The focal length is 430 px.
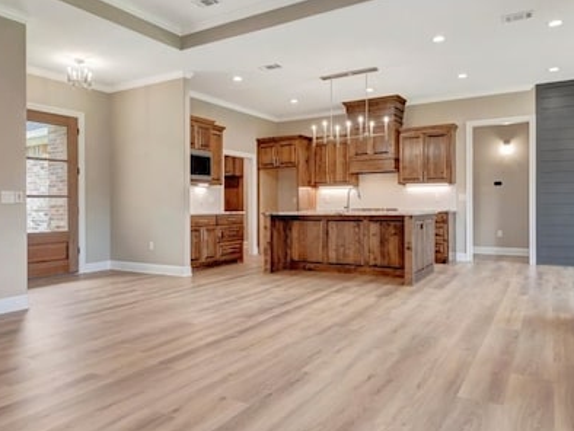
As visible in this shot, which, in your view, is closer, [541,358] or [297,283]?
[541,358]

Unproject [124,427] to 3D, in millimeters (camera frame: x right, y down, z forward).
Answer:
(-737, 971, 1977)

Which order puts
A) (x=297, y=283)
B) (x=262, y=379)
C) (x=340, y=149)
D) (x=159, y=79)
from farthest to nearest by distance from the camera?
(x=340, y=149) → (x=159, y=79) → (x=297, y=283) → (x=262, y=379)

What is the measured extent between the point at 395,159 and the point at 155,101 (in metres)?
4.44

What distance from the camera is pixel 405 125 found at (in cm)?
858

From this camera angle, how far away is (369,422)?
6.40 ft

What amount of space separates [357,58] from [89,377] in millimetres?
5198

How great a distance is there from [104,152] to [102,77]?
1.18 m

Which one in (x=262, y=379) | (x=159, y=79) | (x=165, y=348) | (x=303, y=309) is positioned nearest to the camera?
(x=262, y=379)

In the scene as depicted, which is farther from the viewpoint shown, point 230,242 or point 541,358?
point 230,242

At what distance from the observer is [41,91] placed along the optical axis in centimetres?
652

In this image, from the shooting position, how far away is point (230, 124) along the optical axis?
29.1 feet

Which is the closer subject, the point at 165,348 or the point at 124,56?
the point at 165,348

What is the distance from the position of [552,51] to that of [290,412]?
595cm

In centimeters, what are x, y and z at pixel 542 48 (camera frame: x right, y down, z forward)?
(336, -218, 558)

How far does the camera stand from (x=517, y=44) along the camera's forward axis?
17.9 ft

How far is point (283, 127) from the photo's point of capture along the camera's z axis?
402 inches

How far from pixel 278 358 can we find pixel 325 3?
3.60 m

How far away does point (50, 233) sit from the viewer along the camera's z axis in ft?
21.8

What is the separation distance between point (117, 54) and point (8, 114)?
5.82ft

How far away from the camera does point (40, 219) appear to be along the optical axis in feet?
21.5

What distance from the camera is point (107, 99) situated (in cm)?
737

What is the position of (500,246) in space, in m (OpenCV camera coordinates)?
(4.76, 0.71, 9.35)
